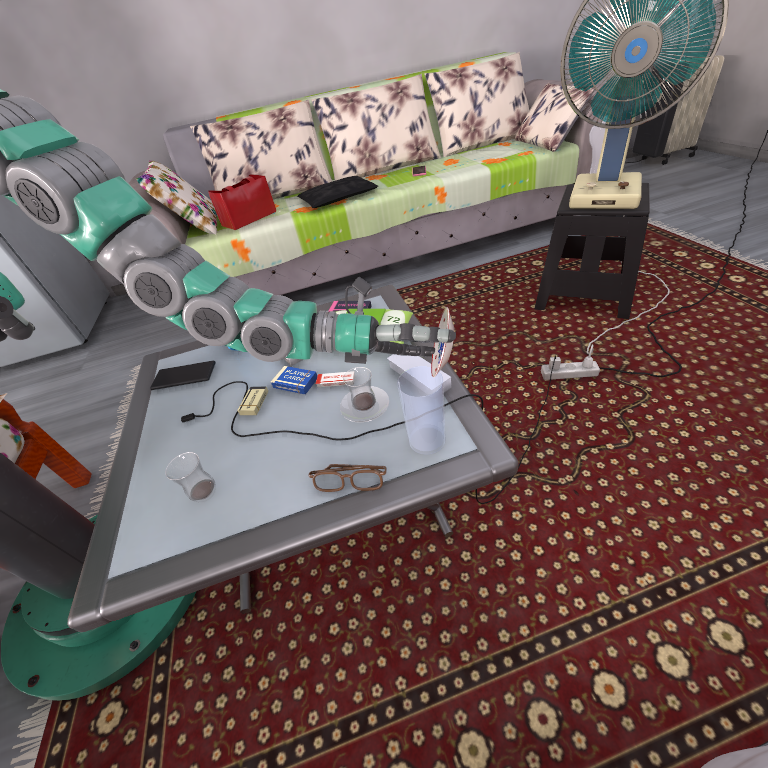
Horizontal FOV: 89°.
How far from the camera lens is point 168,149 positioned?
212.4 centimetres

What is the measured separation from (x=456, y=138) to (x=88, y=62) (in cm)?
196.1

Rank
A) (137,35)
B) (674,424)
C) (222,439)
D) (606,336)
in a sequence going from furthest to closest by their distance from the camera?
(137,35) > (606,336) > (674,424) > (222,439)

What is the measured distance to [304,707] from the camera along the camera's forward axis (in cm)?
88.0

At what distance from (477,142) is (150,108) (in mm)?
1855

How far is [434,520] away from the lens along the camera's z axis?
3.802 ft

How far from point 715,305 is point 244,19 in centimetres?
270.9

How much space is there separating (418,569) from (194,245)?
1.719 metres

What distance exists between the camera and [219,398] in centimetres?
91.1

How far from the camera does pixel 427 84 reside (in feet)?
7.479

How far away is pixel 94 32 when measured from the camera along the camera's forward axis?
1.949m

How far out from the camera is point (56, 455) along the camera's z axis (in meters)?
1.361

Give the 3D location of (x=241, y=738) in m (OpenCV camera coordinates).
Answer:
(-0.311, 0.774, 0.857)

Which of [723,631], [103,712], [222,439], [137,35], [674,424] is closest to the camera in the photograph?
[222,439]

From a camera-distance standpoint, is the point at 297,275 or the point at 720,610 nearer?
the point at 720,610

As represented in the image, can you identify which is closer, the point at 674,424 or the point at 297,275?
the point at 674,424

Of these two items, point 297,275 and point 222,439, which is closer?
point 222,439

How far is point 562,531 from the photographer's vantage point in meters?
1.079

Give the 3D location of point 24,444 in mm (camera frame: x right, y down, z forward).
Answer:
(-1162, 196, 1269)

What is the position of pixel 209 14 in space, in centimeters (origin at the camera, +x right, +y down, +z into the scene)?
(-90.1, -190.8, 202.6)

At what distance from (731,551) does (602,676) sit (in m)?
0.472

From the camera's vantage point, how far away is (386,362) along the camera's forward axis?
0.915 meters

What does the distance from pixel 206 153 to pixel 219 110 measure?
1.389ft
